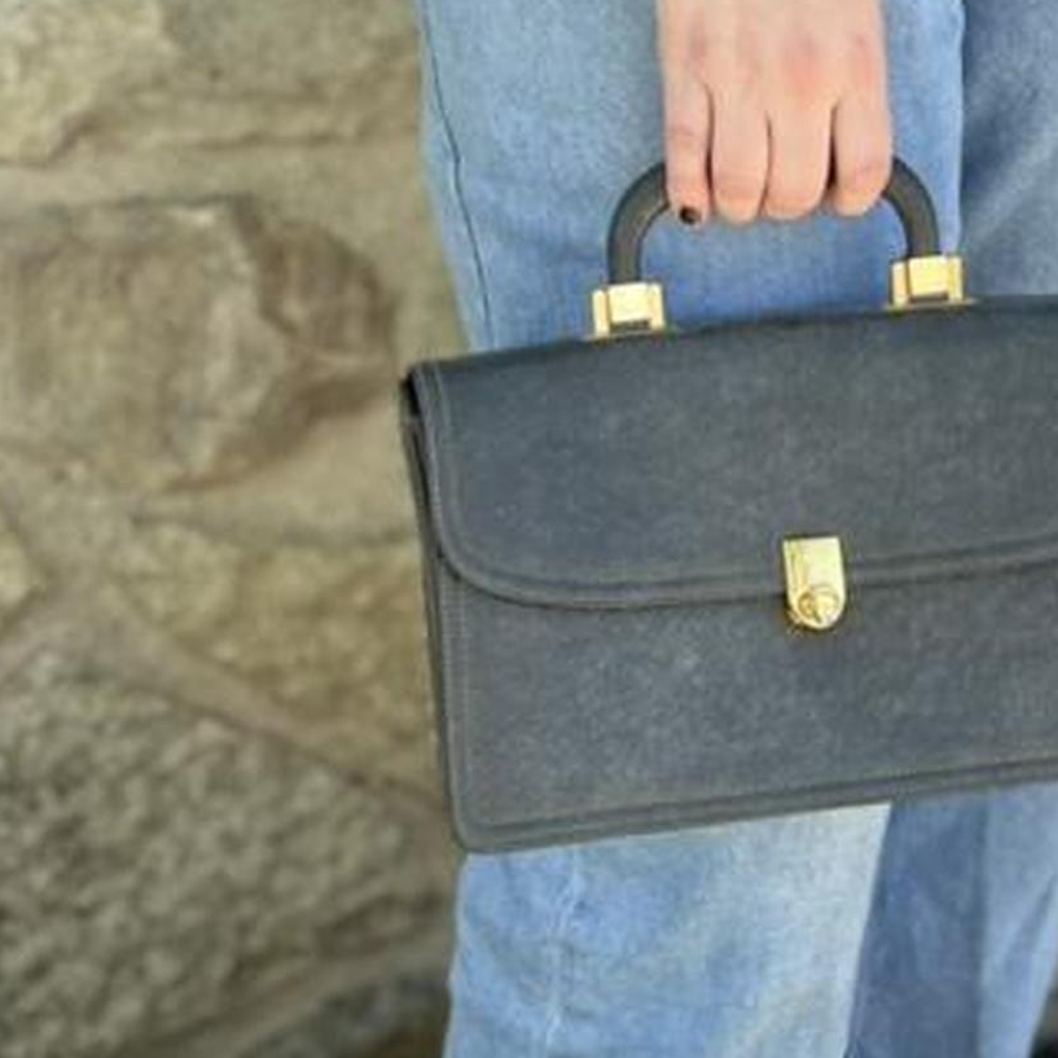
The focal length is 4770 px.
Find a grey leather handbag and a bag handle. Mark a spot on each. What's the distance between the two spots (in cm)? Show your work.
Grey leather handbag: at (802, 552), depth: about 162.3 cm
Bag handle: at (654, 203), depth: about 160.0 cm
Difference across the image: about 12.7 cm
Depth difference = 162.3 - 160.0 = 2.3 cm
Total distance = sqrt(difference across the image^2 + depth difference^2) = sqrt(12.7^2 + 2.3^2) = 12.9 cm
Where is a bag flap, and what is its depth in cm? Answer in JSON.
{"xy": [794, 446], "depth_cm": 162.9}
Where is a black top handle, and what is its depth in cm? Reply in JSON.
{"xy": [658, 205], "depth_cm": 160.0}
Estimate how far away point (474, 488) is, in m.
1.61
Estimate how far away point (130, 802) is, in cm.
208.9
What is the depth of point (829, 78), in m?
1.56
